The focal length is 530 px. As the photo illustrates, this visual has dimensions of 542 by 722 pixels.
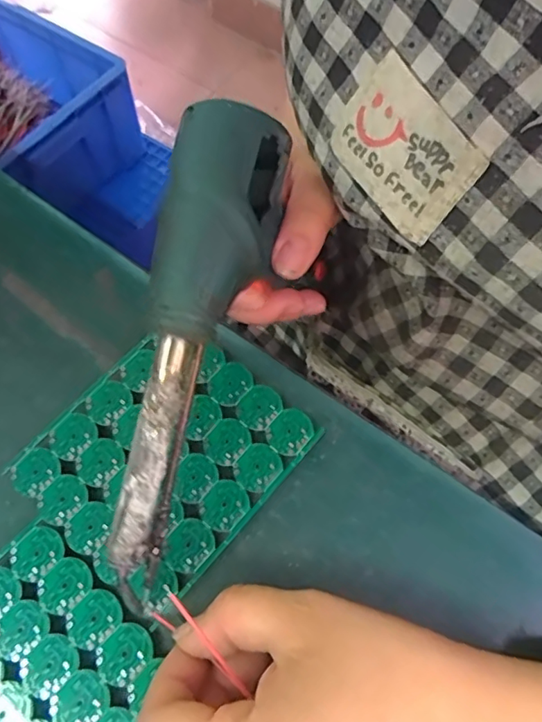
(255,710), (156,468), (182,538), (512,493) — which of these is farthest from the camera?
(512,493)

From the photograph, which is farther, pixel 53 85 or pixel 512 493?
pixel 53 85

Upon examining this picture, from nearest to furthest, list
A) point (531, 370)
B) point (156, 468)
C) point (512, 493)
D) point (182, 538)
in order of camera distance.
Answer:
point (156, 468) → point (182, 538) → point (531, 370) → point (512, 493)

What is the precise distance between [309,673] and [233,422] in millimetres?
113

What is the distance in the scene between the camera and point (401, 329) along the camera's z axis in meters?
0.259

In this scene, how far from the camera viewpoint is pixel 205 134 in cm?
18.8

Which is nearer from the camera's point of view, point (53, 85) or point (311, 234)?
point (311, 234)

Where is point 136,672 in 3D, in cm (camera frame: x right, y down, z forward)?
(-5.1, 11.8, 19.8)

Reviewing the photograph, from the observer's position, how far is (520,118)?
158mm

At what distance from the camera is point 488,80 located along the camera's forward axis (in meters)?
0.165

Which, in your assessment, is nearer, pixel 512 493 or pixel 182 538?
pixel 182 538

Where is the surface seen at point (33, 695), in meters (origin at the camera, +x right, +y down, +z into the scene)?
(-0.088, 0.124, 0.195)

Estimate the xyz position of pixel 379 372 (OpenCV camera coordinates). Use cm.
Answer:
(6.2, 0.6, 30.7)

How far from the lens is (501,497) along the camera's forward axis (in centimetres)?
28.7

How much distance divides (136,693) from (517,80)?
0.242m

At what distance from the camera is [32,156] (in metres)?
0.811

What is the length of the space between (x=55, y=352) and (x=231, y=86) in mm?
1789

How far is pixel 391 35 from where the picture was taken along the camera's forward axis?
190 mm

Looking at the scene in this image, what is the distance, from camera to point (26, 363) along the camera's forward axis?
0.267 meters

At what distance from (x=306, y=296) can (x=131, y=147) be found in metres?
0.833

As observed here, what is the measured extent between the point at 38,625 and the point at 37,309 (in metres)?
0.153

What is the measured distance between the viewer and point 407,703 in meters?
0.151

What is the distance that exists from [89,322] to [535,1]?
221 mm
